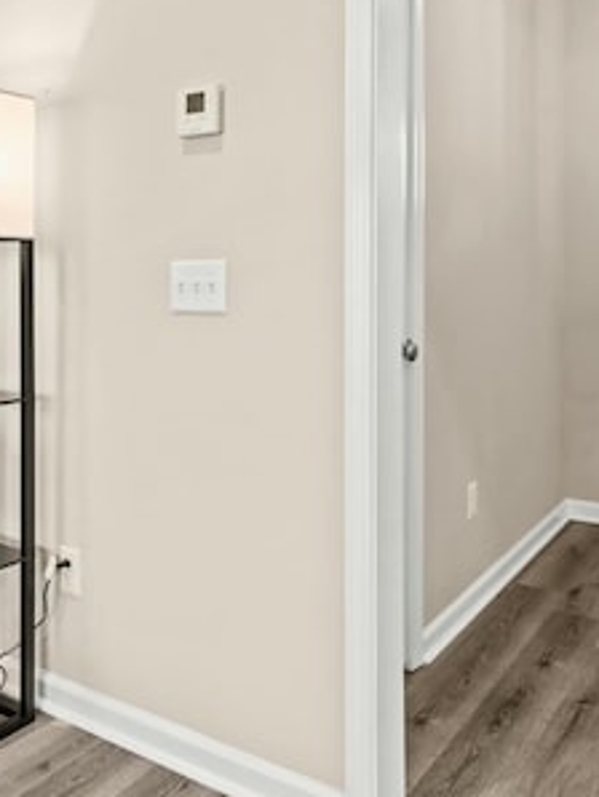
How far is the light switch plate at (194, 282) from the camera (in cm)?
194.1
